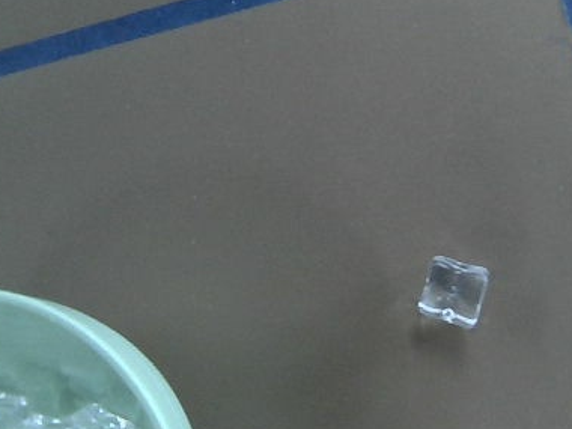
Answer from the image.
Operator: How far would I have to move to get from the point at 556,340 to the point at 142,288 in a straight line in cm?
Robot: About 14.4 centimeters, straight-line.
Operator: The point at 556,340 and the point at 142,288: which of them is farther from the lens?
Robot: I think the point at 142,288.
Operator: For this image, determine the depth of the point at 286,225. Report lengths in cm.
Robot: I'd say 24.5 centimeters.
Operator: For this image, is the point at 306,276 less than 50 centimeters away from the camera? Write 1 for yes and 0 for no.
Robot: 1
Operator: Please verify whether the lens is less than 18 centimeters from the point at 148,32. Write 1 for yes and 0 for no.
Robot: 0
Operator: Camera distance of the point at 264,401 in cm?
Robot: I'd say 24.5 centimeters.
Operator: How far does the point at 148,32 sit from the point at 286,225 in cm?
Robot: ~8.9 centimeters
